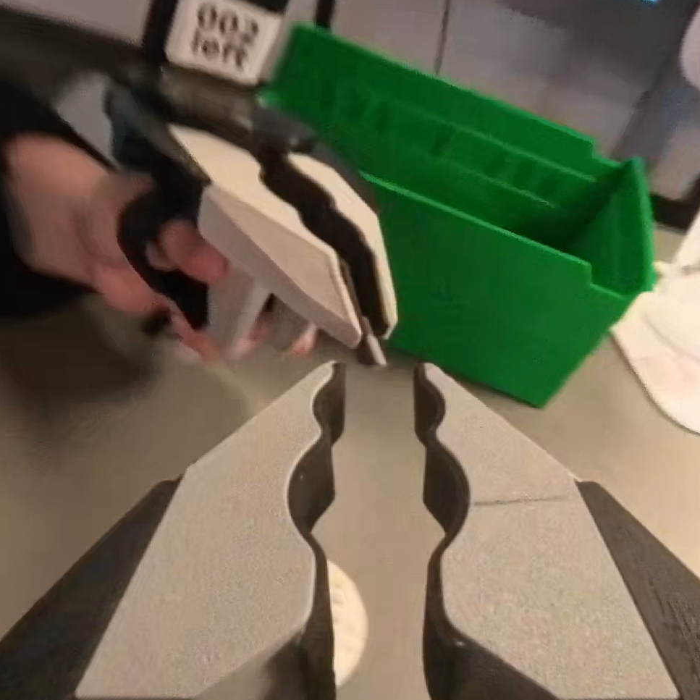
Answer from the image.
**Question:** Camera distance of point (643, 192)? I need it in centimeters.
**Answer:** 38.9

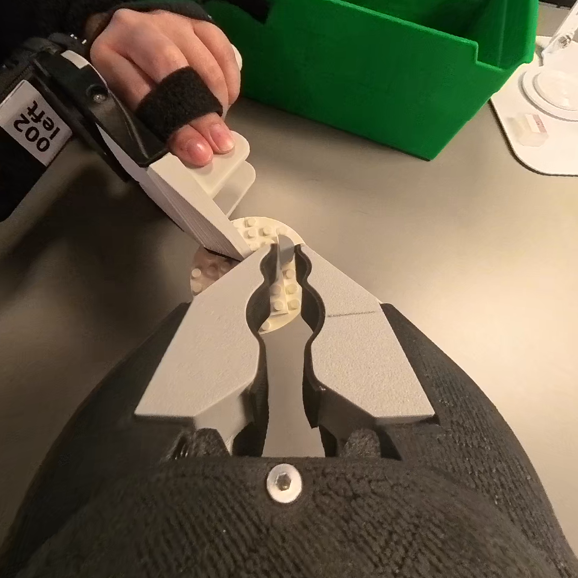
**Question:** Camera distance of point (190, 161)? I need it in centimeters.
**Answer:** 14.7

